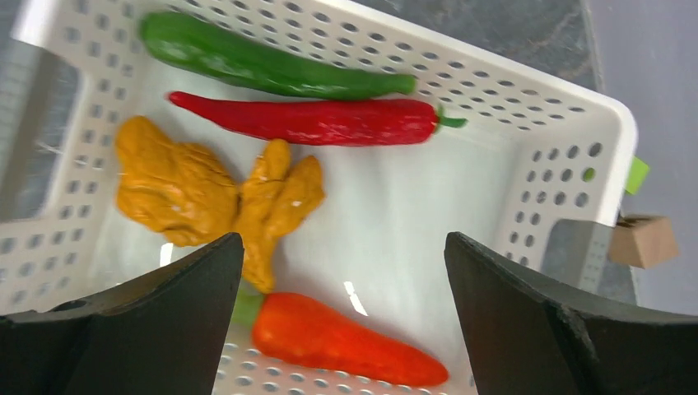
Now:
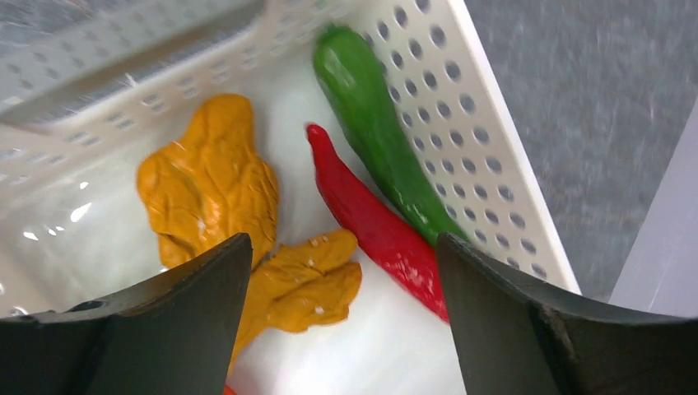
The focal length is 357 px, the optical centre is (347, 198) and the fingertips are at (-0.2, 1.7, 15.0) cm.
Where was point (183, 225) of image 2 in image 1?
[166, 215]
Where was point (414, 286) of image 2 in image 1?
[355, 137]
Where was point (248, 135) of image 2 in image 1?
[157, 135]
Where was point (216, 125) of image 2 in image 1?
[131, 145]
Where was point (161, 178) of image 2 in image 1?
[129, 199]
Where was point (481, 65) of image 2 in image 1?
out of view
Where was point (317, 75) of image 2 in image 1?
[166, 61]
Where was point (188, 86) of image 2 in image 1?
[97, 137]
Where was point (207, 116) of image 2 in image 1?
[122, 144]
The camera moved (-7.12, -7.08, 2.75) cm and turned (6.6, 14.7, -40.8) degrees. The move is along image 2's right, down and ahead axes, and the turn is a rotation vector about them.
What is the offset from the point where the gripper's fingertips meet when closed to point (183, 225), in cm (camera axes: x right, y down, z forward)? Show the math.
Match in image 1: (166, 215)
Lens distortion: small
Corrected for the turn = (166, 215) rotated by (-6.6, -14.7, 40.8) degrees = (67, 81)
Parallax in y = 81 - 225 = -144 px
Pixels from centre = 81 - 198 = -117 px
Depth = (focal length · move down - pixels from centre · move ahead) / parallax = (357 · (-7.08) - (-117) · 2.75) / (-144) = (-2527.56 - (-321.75)) / (-144) = -2205.81 / (-144) = 15.3 cm
Right of the camera = (x - centre x) · depth / focal length = (183 - 347) · 15.3 / 357 = -7.0 cm
Down from the camera = (y - centre y) · depth / focal length = (225 - 198) · 15.3 / 357 = 1.2 cm
From the fingertips = (right, down, depth) - fingertips = (-7.0, 1.2, 15.3) - (-0.2, 1.7, 15.0) = (-6.8, -0.5, 0.3) cm
Between the fingers? no
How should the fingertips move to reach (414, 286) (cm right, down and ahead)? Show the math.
Match in image 1: (355, 137)
Lens distortion: small
Corrected for the turn = (355, 137) rotated by (-6.6, -14.7, 40.8) degrees = (294, 164)
Parallax in y = 164 - 286 = -122 px
Pixels from centre = 164 - 198 = -34 px
Depth = (focal length · move down - pixels from centre · move ahead) / parallax = (357 · (-7.08) - (-34) · 2.75) / (-122) = (-2527.56 - (-93.5)) / (-122) = -2434.06 / (-122) = 20.0 cm
Right of the camera = (x - centre x) · depth / focal length = (414 - 347) · 20.0 / 357 = 3.8 cm
Down from the camera = (y - centre y) · depth / focal length = (286 - 198) · 20.0 / 357 = 4.9 cm
From the fingertips = (right, down, depth) - fingertips = (3.8, 4.9, 20.0) - (-0.2, 1.7, 15.0) = (4.0, 3.2, 5.0) cm
Between the fingers? no
